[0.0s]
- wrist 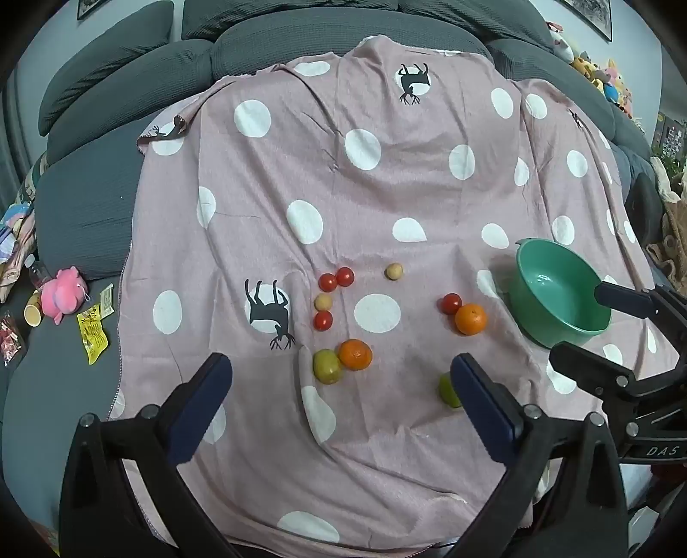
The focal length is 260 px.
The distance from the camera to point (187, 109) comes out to 323 mm.
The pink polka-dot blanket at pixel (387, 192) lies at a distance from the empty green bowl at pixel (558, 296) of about 383 mm.
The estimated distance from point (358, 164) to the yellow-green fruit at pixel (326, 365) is 313 mm.
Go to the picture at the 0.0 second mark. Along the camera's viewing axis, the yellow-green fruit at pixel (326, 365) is 296 mm out.
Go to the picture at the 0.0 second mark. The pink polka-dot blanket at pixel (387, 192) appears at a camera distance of 441 mm.
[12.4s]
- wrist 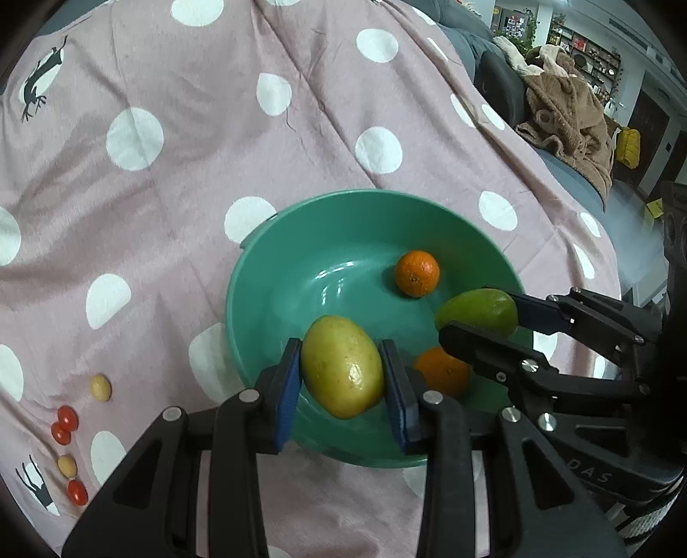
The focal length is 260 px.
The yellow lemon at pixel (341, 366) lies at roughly 94 mm from the camera.
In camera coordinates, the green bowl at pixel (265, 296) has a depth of 201 mm.
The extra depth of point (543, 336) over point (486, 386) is 95 mm.
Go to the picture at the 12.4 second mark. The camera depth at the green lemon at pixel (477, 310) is 120 mm.
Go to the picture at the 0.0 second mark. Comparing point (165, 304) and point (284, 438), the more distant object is point (165, 304).
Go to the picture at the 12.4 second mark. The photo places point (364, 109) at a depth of 315 mm.
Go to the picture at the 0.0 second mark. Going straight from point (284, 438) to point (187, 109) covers 519 mm.
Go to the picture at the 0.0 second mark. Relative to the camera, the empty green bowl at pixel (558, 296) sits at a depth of 372 mm.
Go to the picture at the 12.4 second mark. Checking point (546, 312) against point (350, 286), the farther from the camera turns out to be point (350, 286).
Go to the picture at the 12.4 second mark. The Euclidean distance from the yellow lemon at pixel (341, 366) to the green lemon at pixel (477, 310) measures 75 mm.
